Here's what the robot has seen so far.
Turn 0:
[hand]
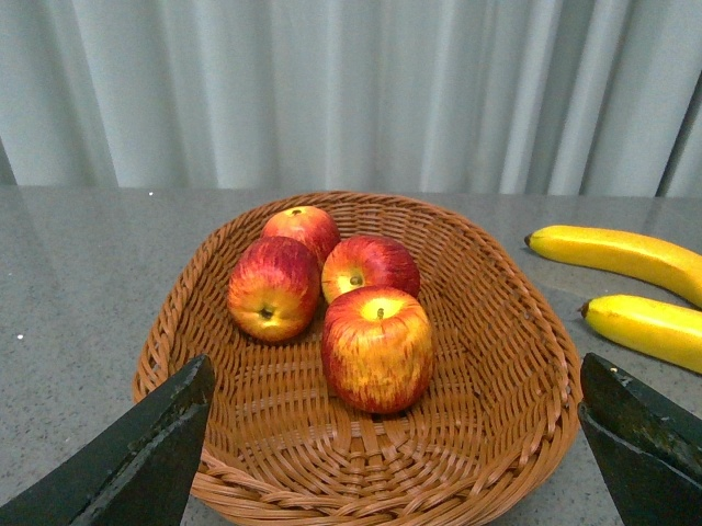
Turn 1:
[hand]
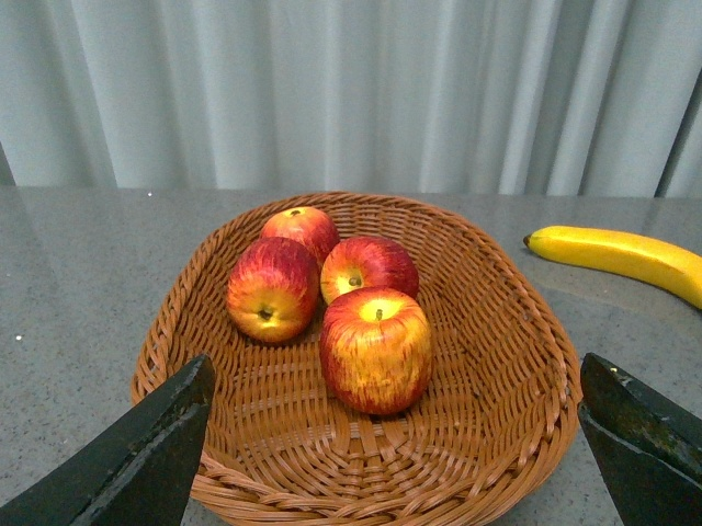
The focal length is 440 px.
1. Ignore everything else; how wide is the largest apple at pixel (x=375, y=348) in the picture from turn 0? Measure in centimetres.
6.4
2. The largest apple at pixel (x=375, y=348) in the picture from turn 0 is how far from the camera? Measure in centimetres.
23.8
